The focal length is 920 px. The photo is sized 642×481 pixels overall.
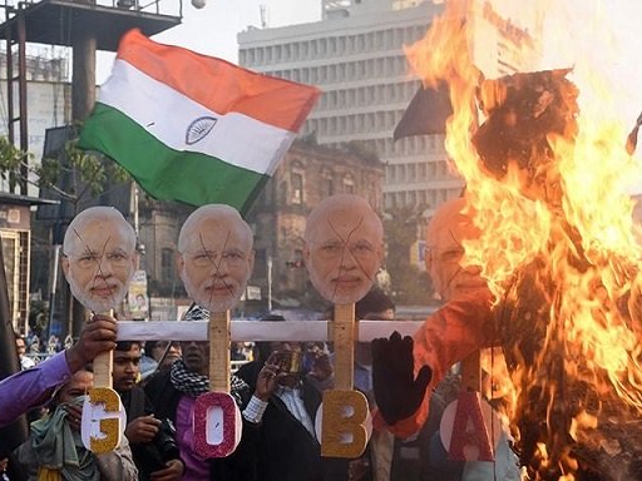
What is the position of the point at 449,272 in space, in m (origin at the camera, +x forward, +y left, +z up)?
(4.52, -0.63, -0.16)

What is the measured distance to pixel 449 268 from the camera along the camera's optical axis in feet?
14.8

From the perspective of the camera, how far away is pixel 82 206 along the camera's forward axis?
823 inches

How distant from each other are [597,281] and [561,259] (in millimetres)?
166

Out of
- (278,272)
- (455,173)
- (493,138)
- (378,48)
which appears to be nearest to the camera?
(493,138)

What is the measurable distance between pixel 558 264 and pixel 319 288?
4.13 ft

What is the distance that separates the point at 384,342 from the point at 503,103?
1161 millimetres

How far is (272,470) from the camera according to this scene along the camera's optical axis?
5302 millimetres

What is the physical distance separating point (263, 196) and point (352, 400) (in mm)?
33211

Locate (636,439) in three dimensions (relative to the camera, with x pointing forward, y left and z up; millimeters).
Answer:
(3333, -1148, -724)

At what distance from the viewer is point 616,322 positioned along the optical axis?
364 cm

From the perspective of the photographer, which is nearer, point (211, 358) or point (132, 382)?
point (211, 358)

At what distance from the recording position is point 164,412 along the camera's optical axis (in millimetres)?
5390

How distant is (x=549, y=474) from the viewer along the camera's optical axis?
3.45m

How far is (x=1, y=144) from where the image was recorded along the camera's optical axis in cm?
1732

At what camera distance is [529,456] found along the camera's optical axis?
139 inches

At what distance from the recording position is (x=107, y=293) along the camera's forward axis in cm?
459

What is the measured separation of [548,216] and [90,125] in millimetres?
4908

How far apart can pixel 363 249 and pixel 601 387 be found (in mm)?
1416

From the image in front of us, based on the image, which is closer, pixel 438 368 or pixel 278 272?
pixel 438 368

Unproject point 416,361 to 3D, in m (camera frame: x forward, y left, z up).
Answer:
(4.08, -0.43, -0.54)

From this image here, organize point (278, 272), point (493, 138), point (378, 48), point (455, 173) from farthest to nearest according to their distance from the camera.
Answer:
1. point (278, 272)
2. point (378, 48)
3. point (455, 173)
4. point (493, 138)

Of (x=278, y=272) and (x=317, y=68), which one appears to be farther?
(x=278, y=272)
